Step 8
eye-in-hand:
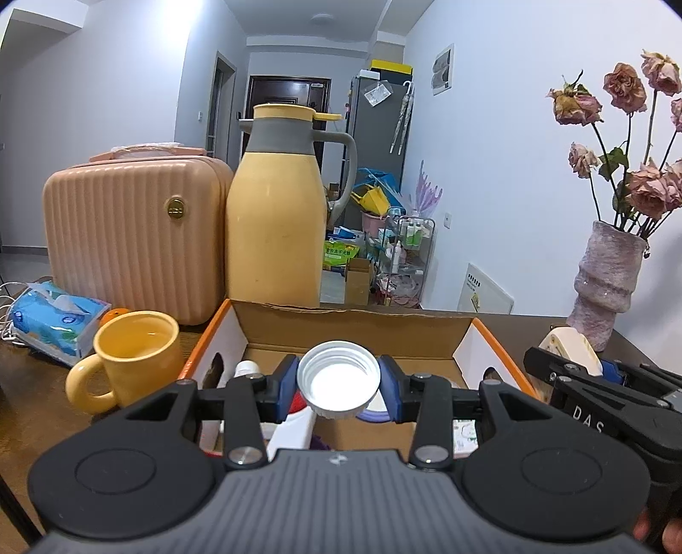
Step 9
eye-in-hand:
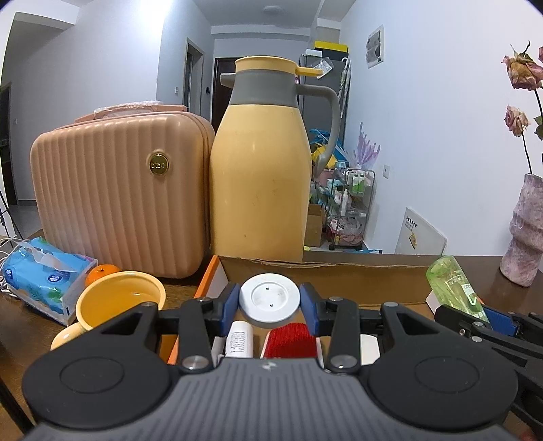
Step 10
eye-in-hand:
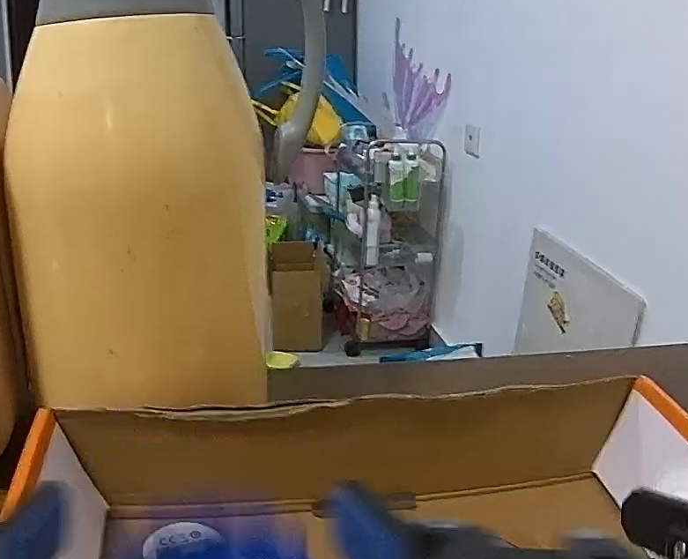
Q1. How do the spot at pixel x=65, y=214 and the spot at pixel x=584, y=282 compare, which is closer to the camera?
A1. The spot at pixel x=65, y=214.

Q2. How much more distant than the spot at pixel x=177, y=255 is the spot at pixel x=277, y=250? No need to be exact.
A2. 76 inches.

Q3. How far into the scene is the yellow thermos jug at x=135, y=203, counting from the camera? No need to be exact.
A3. 11 inches.

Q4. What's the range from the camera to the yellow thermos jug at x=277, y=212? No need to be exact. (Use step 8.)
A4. 14 inches.

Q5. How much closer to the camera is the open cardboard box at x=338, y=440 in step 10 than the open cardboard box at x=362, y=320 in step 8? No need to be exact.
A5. 3 inches.

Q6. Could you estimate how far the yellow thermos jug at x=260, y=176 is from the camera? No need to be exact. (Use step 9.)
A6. 11 inches.

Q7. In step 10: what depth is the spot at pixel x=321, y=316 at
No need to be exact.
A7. 82 inches.

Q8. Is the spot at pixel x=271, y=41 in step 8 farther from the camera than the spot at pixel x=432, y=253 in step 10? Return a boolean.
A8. True

